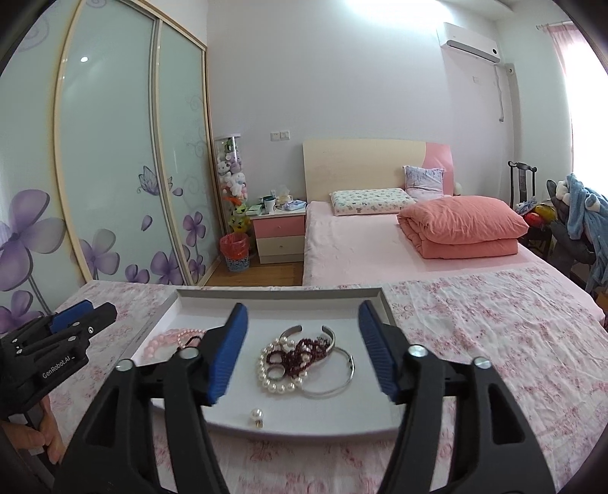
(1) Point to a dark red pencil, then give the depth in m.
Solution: This image doesn't seem to have a dark red pencil in it.
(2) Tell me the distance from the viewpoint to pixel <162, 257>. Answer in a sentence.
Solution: From where the picture was taken, pixel <162, 257> is about 1.35m away.
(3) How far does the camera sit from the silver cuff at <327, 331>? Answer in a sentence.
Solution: The silver cuff at <327, 331> has a depth from the camera of 0.28m.
